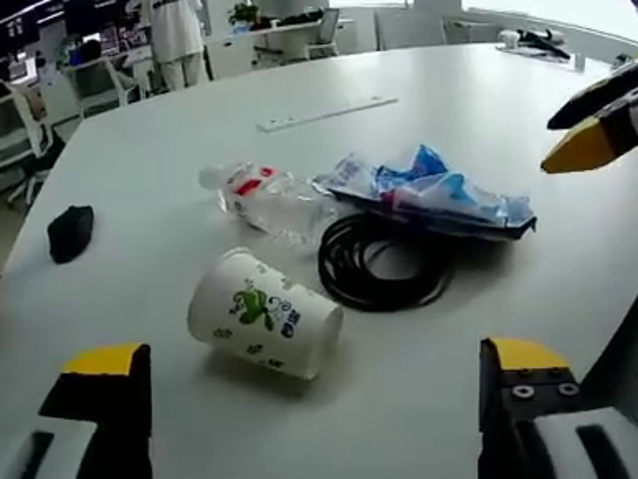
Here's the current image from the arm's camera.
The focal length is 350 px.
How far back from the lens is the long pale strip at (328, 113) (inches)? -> 24.9 inches
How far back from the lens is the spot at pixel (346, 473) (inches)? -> 6.6 inches
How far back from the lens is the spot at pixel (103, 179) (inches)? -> 19.8 inches
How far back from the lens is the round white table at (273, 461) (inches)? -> 7.0 inches
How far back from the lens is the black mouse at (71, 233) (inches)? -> 13.2 inches
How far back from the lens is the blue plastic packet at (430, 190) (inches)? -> 10.2 inches
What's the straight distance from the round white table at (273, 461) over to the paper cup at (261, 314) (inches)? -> 3.7 inches
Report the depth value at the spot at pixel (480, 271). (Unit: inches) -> 11.1 inches
